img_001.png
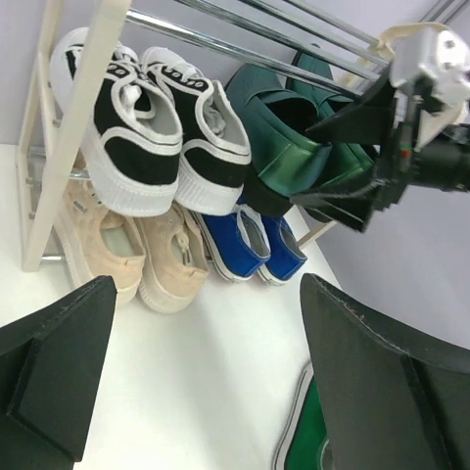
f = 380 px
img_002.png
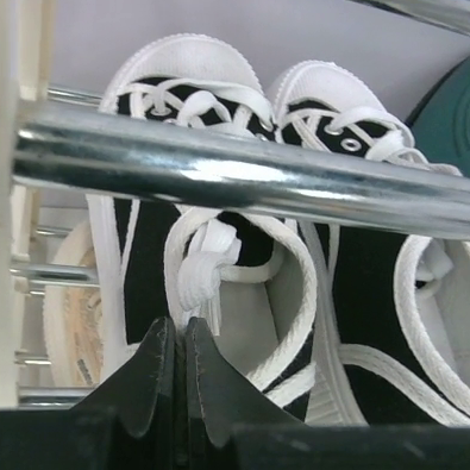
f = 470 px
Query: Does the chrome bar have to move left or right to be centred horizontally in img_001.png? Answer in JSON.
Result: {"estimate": "right"}
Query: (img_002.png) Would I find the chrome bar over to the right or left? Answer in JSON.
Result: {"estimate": "left"}
